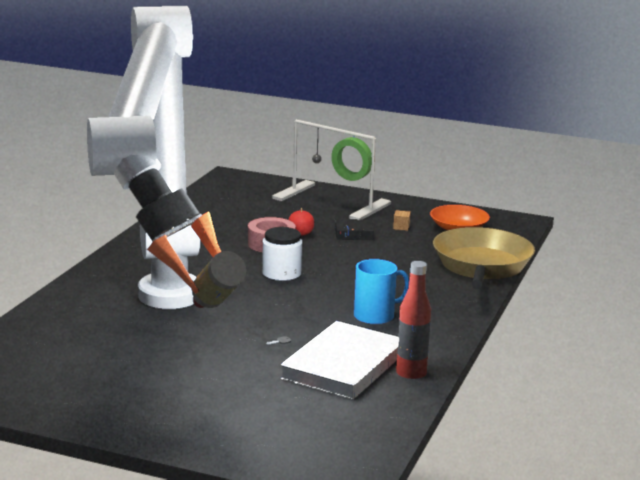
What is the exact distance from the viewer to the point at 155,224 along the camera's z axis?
92.52 inches

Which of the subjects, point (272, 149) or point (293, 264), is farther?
point (272, 149)

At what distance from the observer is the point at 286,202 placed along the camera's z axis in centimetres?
349.6

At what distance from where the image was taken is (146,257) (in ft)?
9.251

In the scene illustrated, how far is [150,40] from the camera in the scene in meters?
2.660

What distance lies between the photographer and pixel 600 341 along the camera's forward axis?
4915 millimetres

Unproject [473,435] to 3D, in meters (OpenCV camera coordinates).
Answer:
(0.491, 0.626, 4.236)

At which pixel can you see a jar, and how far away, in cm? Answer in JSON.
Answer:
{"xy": [282, 254], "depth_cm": 297.9}

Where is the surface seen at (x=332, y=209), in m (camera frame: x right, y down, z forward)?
(0.033, -0.080, 3.459)

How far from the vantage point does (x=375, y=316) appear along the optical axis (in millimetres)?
2810

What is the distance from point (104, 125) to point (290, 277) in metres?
0.770

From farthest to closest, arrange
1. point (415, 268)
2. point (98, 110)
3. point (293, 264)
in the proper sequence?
point (98, 110)
point (293, 264)
point (415, 268)

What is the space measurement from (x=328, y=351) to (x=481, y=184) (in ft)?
13.209

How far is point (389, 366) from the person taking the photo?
263.2 cm

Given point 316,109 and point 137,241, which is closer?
point 137,241

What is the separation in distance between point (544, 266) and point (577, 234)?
0.441m

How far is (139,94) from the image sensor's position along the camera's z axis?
2.489m

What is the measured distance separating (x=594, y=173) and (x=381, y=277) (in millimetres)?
4197
